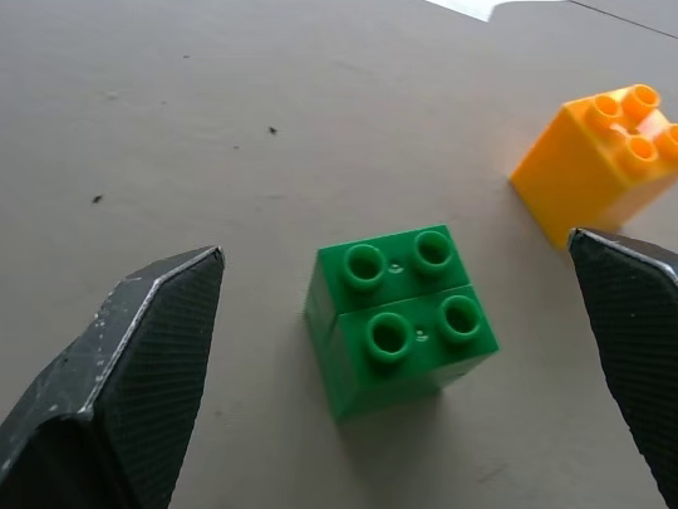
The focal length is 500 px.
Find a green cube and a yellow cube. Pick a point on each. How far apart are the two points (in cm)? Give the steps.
Green cube: pixel (399, 319), depth: about 10.4 cm
Yellow cube: pixel (603, 167), depth: about 14.5 cm
Difference across the image: about 7.4 cm
Depth difference = 14.5 - 10.4 = 4.1 cm
Total distance = sqrt(difference across the image^2 + depth difference^2) = sqrt(7.4^2 + 4.1^2) = 8.5 cm
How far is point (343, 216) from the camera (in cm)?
15.3
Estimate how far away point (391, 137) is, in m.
0.173
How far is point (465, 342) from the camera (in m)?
0.105
